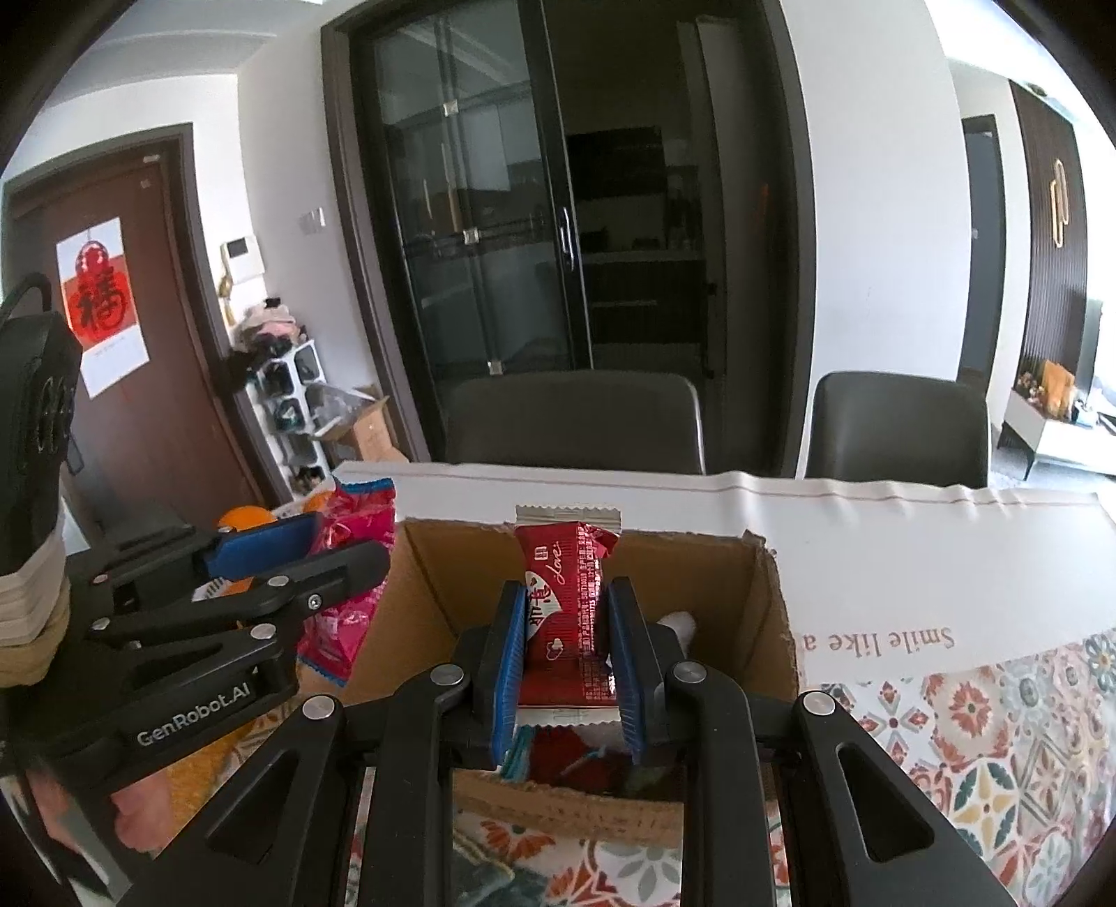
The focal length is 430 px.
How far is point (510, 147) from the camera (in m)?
1.07
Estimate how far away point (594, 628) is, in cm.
10.8
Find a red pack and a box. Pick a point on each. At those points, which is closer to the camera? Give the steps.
Red pack: at (563, 555), depth ≈ 11.6 cm
Box: at (447, 574), depth ≈ 29.1 cm
Compare the depths: 11.6 < 29.1
Closer: red pack
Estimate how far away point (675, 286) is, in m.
2.77
